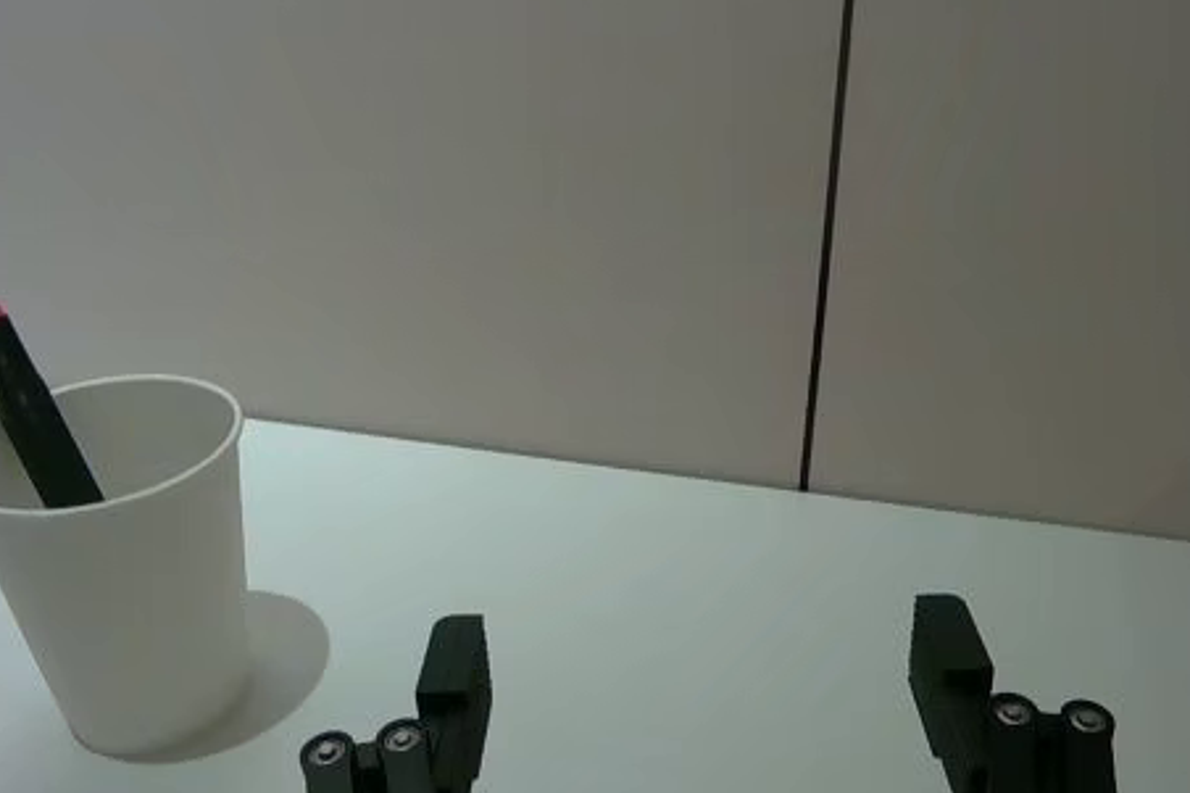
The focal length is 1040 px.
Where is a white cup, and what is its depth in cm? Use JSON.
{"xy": [122, 588], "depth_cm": 32.5}
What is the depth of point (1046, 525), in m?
0.50
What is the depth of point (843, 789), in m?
0.37
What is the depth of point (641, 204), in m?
0.48
